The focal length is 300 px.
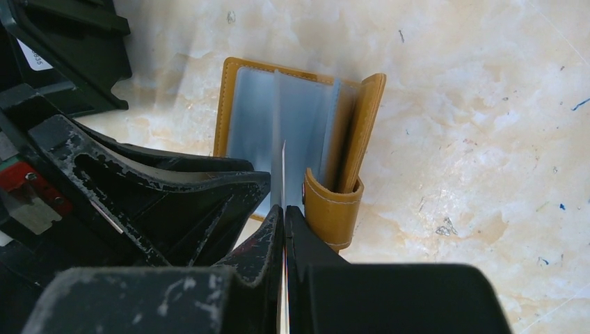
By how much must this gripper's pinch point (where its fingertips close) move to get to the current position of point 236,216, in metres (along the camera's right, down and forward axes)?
(-0.028, 0.005, 0.014)

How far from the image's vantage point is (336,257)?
0.084 meters

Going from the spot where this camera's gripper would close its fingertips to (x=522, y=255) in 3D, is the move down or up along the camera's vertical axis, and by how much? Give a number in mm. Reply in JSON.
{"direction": "down", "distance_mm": 31}

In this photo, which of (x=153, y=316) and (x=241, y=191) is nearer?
(x=153, y=316)

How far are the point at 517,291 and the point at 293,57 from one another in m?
0.200

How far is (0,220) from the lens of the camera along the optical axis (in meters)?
0.070

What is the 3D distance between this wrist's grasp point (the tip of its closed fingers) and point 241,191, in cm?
2.9

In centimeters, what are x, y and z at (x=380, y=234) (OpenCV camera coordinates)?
(5.5, 4.2, 19.6)

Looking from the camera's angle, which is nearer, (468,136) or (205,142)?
(468,136)

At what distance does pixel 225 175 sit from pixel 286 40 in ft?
0.312

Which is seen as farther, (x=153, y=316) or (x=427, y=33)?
(x=427, y=33)

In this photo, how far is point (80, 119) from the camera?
23.2 centimetres

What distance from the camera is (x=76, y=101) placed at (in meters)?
0.186

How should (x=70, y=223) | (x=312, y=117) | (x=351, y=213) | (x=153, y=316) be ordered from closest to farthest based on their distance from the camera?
1. (x=153, y=316)
2. (x=70, y=223)
3. (x=351, y=213)
4. (x=312, y=117)

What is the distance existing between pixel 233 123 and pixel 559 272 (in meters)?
0.217

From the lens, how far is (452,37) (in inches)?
6.48

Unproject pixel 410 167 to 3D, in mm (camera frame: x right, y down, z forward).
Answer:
(70, -1, 183)

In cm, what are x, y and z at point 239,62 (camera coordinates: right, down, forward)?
(-3.5, -6.8, 19.2)

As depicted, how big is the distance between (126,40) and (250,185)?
0.145 meters

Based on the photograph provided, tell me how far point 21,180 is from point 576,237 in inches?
9.94

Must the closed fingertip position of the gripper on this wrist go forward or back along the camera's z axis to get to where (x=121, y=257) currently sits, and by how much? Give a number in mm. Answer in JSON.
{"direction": "back", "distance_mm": 44}

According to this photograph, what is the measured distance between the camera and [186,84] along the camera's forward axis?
0.678ft

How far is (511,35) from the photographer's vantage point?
0.158m

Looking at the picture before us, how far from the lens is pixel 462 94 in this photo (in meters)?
0.169

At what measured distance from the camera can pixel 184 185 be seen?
119mm

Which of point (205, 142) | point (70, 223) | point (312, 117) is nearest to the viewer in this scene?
point (70, 223)
